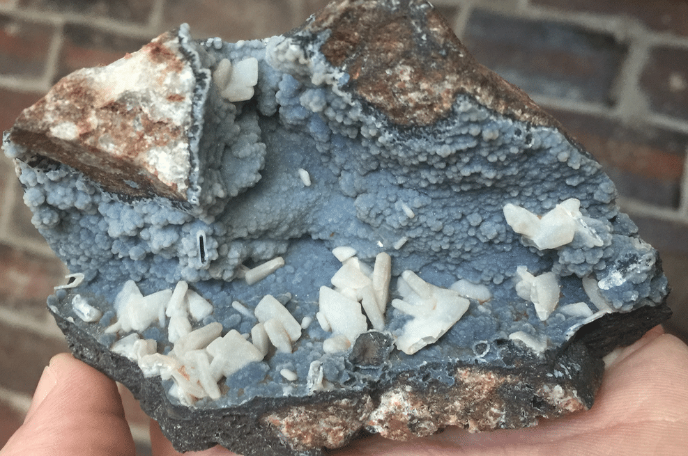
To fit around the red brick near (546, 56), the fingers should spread 90 millimeters.
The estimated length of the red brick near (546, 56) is 190 millimeters.
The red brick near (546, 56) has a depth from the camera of 1149 millimeters.
